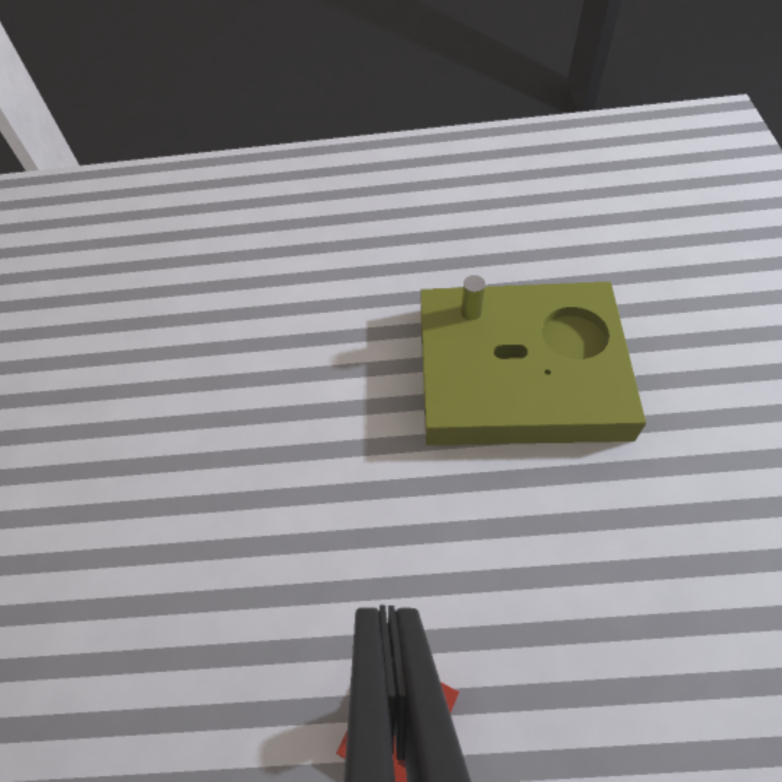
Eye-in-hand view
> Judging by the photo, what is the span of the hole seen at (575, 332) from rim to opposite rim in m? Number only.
0.05
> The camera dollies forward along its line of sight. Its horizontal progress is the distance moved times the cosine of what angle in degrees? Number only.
58
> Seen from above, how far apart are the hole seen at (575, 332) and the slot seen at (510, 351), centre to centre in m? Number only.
0.05
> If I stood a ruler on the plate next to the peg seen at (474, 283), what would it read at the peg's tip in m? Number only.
0.04
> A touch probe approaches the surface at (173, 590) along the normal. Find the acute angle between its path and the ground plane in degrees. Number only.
90
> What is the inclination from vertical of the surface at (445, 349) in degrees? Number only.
90
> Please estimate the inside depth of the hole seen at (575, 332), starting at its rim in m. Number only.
0.01
